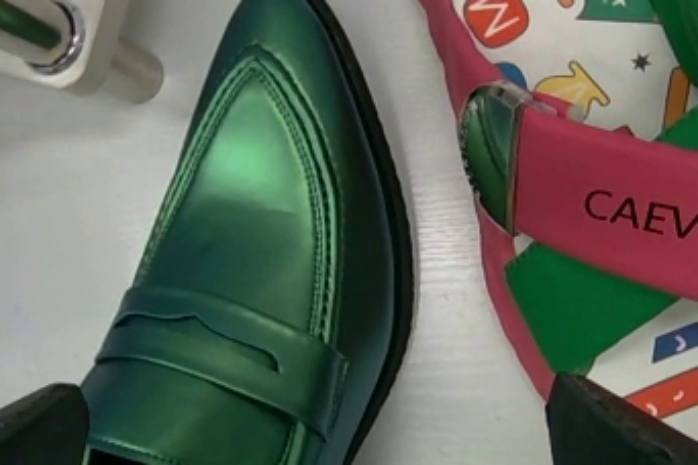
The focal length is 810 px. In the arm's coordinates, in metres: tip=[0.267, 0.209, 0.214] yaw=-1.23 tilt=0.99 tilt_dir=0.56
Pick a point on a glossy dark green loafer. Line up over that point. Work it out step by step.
Glossy dark green loafer: pixel (241, 380)
Where the gripper would land: (481, 378)
Gap right in the image ≈ -0.070 m
Gap up in the image ≈ 0.001 m
Image right, in the arm's axes = (cos(yaw), sin(yaw)) = (cos(-1.23), sin(-1.23)) = (0.334, -0.942)
Image up, in the arm's axes = (-sin(yaw), cos(yaw)) = (0.942, 0.334)
Move = gap right × image right + gap up × image up = -0.070 × (0.334, -0.942) + 0.001 × (0.942, 0.334) = (-0.022, 0.066) m
Target = tip + move = (0.267, 0.209) + (-0.022, 0.066) = (0.245, 0.275) m
Length of the move = √((-0.022)² + 0.066²) = 0.070 m
Lined up to begin with (within 0.02 m)? 0.070 ≥ 0.02, so no
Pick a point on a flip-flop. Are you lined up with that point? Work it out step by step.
Flip-flop: pixel (658, 270)
Where the gripper would land: (481, 378)
Gap right in the image ≈ 0.065 m
Gap up in the image ≈ 0.032 m
Image right, in the arm's axes = (cos(yaw), sin(yaw)) = (cos(-1.23), sin(-1.23)) = (0.334, -0.942)
Image up, in the arm's axes = (-sin(yaw), cos(yaw)) = (0.942, 0.334)
Move = gap right × image right + gap up × image up = 0.065 × (0.334, -0.942) + 0.032 × (0.942, 0.334) = (0.052, -0.051) m
Target = tip + move = (0.267, 0.209) + (0.052, -0.051) = (0.319, 0.158) m
Length of the move = √(0.052² + (-0.051)²) = 0.073 m
Lined up (within 0.02 m)? 0.073 ≥ 0.02, so no
